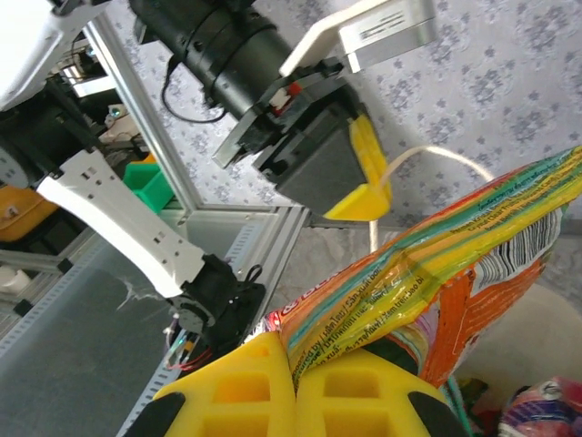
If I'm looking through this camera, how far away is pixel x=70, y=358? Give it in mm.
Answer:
It's about 599 mm away.
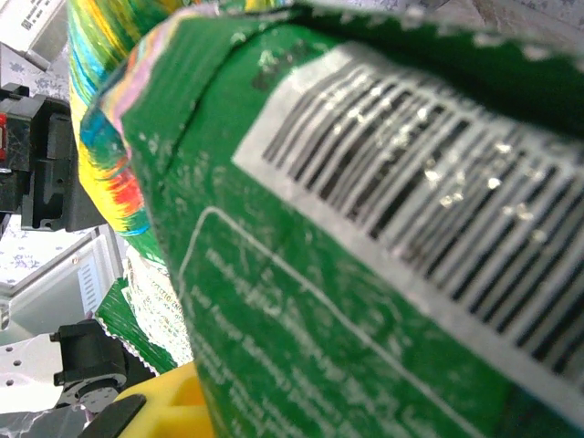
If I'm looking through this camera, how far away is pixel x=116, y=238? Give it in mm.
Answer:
It's about 640 mm away.
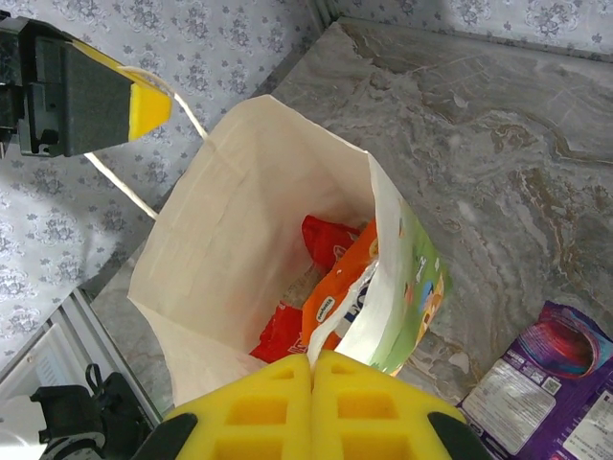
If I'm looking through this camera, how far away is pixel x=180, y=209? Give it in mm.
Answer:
It's about 288 mm away.
